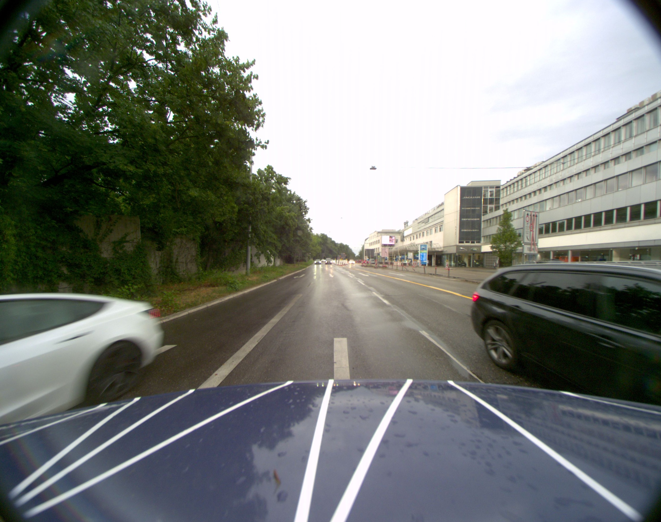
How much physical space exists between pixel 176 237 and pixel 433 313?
44.1 feet

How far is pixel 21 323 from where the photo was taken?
232 cm

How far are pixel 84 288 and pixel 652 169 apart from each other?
43511 mm

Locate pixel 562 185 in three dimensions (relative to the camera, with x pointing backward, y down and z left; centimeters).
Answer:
(-3623, -1219, -3606)

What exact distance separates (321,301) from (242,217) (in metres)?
10.6

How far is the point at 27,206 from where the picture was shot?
6.26 meters

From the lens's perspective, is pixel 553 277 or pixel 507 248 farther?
pixel 507 248

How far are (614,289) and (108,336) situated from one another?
5355mm

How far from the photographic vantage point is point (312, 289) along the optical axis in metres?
13.0

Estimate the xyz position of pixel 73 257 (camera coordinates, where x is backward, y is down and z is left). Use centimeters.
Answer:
(-749, -19, 835)

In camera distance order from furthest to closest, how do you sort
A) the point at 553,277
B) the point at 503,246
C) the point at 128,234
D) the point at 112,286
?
the point at 503,246, the point at 128,234, the point at 112,286, the point at 553,277

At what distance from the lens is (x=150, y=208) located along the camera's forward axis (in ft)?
36.7

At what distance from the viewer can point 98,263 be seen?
7834mm

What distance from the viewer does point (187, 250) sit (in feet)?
43.6

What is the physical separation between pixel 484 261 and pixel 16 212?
64.0m

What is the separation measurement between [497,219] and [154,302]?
57.8 meters

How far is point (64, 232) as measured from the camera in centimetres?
724

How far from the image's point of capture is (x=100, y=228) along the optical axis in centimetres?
811

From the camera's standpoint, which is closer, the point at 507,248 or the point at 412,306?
the point at 412,306

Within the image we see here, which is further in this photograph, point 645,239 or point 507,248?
point 507,248

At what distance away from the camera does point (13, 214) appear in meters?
5.85

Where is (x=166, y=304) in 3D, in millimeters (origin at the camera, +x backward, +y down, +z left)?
(-7651, 1353, 5462)

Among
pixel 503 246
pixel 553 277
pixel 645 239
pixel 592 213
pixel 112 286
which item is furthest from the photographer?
pixel 503 246
